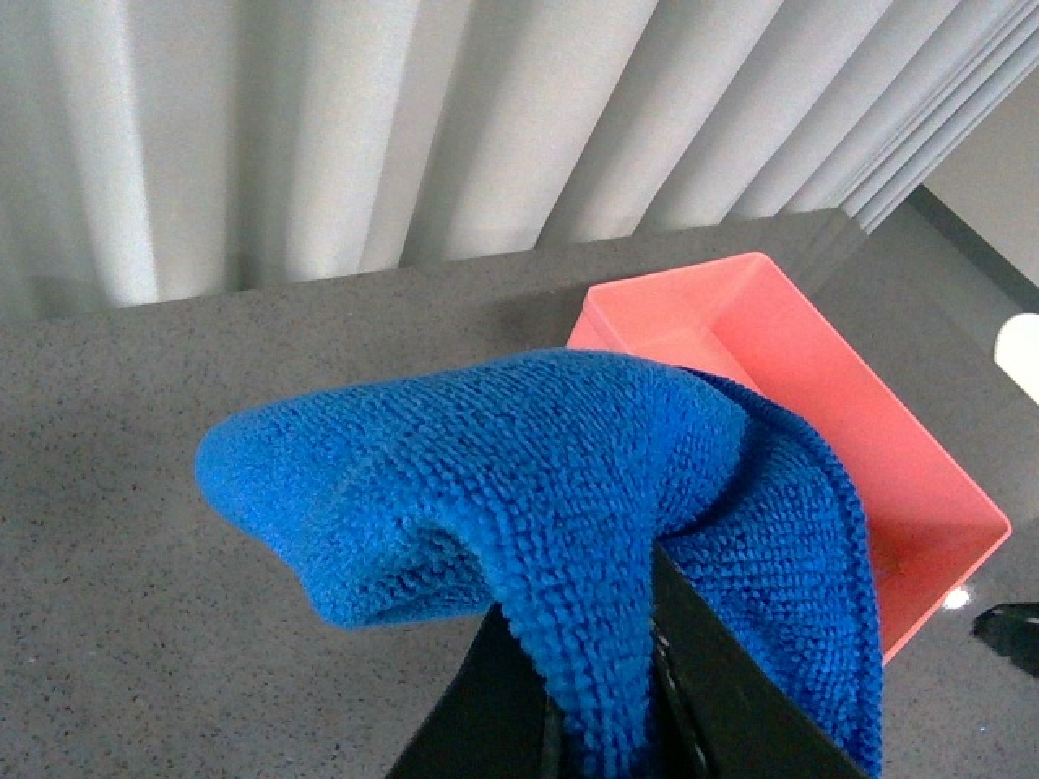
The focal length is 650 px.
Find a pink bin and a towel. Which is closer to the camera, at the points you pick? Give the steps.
Pink bin: at (731, 317), depth ≈ 70.4 cm
Towel: at (517, 482), depth ≈ 7.3 cm
Depths: 7.3 < 70.4
Closer to the camera: towel
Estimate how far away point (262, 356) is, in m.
0.504
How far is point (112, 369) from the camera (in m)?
0.455
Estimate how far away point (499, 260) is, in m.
0.680
